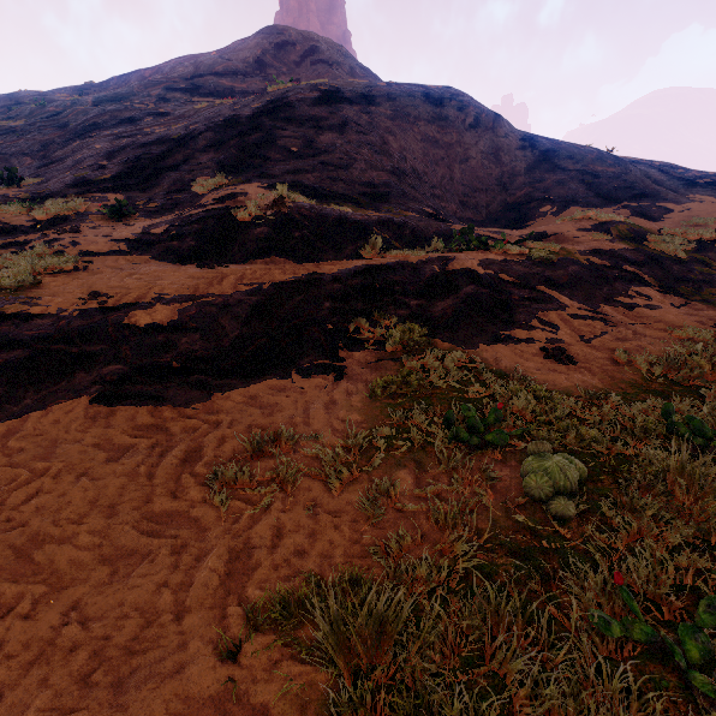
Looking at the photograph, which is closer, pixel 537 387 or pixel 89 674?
pixel 89 674

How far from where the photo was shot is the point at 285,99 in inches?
569

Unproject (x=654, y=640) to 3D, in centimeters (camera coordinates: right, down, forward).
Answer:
(116, 111, 153)

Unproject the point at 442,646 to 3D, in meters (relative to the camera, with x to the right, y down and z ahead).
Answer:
(0.34, 1.18, 1.57)

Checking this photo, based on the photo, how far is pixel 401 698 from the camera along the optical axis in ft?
4.82

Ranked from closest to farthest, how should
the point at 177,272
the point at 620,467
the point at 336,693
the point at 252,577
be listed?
1. the point at 336,693
2. the point at 252,577
3. the point at 620,467
4. the point at 177,272

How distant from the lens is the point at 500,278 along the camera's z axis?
21.9ft

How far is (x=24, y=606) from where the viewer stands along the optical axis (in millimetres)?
1986

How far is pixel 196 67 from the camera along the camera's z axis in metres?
25.1

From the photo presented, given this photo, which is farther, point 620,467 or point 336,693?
point 620,467

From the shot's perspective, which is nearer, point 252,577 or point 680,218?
point 252,577

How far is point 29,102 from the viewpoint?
24163 millimetres

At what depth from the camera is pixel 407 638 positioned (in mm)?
1608

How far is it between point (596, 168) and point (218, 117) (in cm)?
1587

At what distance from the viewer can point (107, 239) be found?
7.70 m

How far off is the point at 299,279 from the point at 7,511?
13.9 ft

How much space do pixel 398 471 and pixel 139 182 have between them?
12.4 metres

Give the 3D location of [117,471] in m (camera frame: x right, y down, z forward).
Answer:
(-1.98, 0.93, 3.14)

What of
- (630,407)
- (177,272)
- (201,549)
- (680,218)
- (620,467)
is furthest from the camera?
(680,218)

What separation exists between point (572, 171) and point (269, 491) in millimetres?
19435

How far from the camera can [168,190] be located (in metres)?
10.8

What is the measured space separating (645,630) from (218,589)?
199 cm

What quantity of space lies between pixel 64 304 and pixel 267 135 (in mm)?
10186
